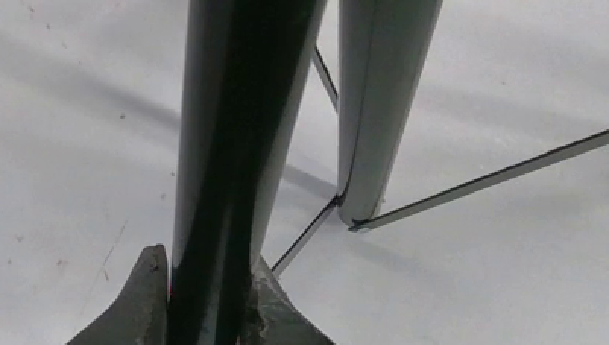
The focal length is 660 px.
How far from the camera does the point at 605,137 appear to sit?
0.32 m

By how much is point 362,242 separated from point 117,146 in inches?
5.19

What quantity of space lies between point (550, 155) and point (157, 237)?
7.44 inches

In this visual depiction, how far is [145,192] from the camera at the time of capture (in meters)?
0.32

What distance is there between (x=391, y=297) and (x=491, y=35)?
13.8cm

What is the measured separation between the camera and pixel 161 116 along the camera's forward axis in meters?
0.33

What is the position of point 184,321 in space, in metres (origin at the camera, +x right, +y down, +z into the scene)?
(-0.019, 0.024, 0.102)

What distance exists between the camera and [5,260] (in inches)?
12.36

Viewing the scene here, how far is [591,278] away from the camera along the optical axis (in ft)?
1.00

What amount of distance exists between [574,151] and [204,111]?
0.916 feet

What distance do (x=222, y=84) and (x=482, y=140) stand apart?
0.27m

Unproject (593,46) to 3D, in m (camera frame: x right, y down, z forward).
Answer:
(0.136, -0.060, 0.333)

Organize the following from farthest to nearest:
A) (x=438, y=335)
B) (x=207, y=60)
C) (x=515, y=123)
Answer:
1. (x=515, y=123)
2. (x=438, y=335)
3. (x=207, y=60)

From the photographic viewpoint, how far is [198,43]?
0.227 feet

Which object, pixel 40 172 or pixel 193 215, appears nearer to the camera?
pixel 193 215

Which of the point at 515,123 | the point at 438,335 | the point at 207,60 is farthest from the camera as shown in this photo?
the point at 515,123

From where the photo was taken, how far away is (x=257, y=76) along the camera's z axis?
7.0 centimetres

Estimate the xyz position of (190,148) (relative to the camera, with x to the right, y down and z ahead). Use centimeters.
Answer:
(-1.4, -0.3, 8.0)

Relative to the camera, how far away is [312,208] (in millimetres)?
316

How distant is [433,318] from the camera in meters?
0.30

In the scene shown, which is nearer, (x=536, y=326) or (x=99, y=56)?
(x=536, y=326)

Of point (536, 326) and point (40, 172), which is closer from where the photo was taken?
point (536, 326)

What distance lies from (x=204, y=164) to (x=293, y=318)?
3.4 centimetres
